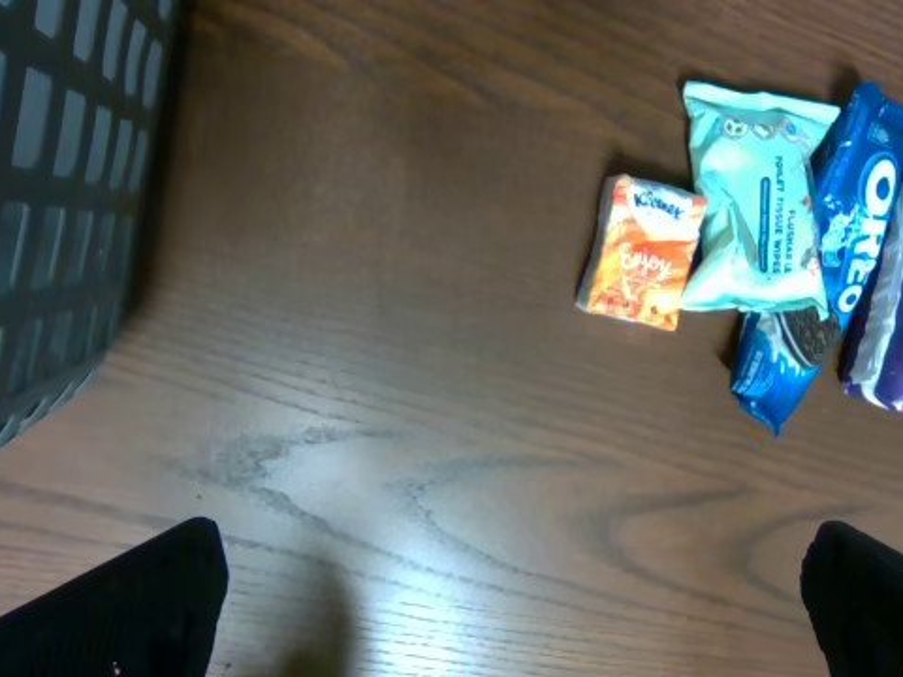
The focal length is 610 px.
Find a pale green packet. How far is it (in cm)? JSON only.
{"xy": [759, 130], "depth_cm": 31.2}
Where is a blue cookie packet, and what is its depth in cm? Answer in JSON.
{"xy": [789, 339], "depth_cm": 33.4}
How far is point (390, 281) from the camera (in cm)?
32.4
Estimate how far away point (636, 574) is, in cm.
37.1
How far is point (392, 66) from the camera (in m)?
0.310
